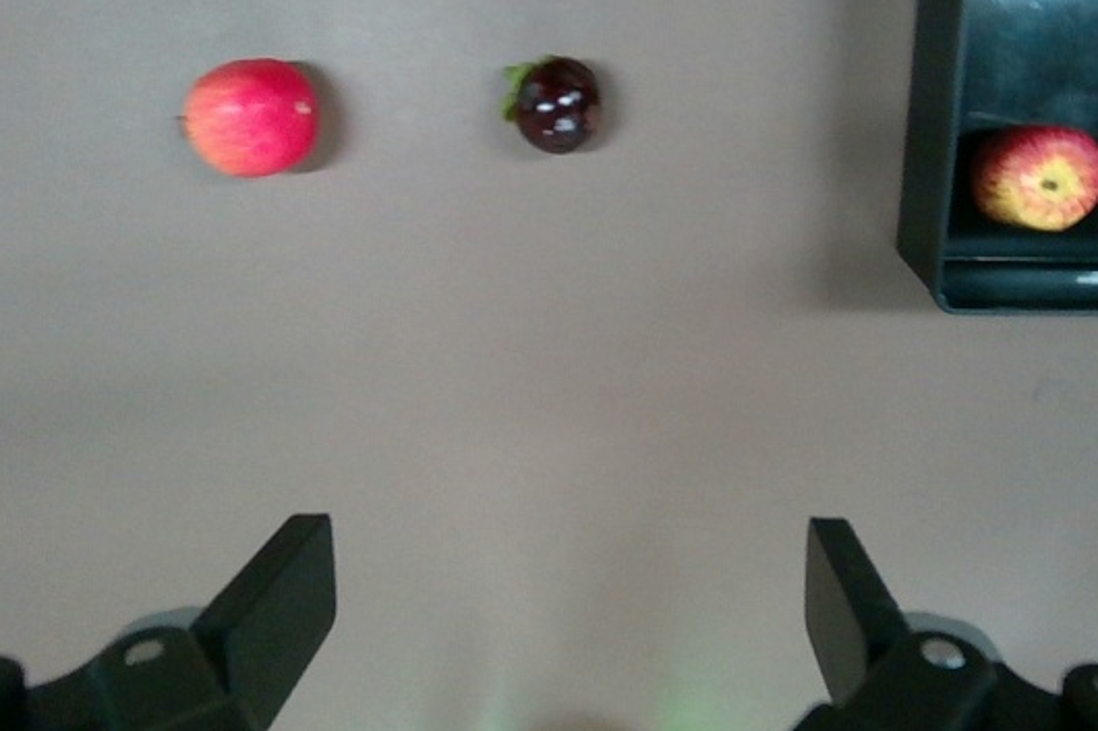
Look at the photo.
Q1. To shift the view from the dark red round fruit at [556, 102] toward the apple, should the camera pan right or left?
A1. right

Q2. If a finger tracing straight across the picture must touch the plain pinkish-red round fruit at [251, 117] before the apple, does it start from the left or right?
A2. left

